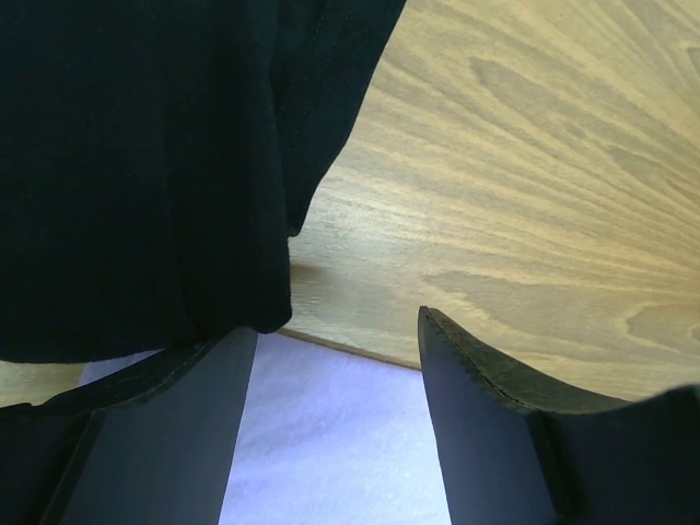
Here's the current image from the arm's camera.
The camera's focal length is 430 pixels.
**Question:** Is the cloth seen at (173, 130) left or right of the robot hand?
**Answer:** To line up with the cloth seen at (173, 130), the gripper must shift left.

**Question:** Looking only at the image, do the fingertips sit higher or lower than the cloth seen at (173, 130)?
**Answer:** In the image, the fingertips appear lower than the cloth seen at (173, 130).

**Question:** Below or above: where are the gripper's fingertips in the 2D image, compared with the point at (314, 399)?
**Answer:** In the 2D image, the gripper's fingertips are above the point at (314, 399).

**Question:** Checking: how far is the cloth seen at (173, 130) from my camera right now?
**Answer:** The camera's distance to the cloth seen at (173, 130) comes out to 4.7 inches.

